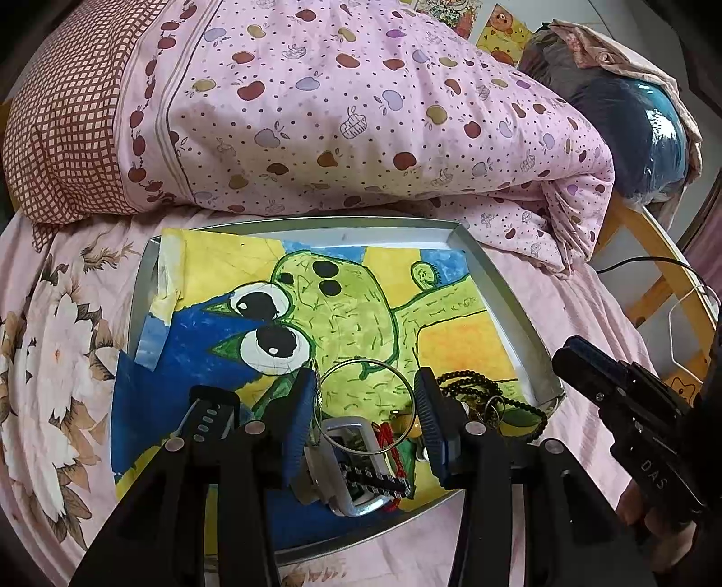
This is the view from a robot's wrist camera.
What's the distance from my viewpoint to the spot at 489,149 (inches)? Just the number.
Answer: 8.6
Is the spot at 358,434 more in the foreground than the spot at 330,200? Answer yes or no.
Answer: yes
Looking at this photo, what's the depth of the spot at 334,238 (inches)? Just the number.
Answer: 10.9
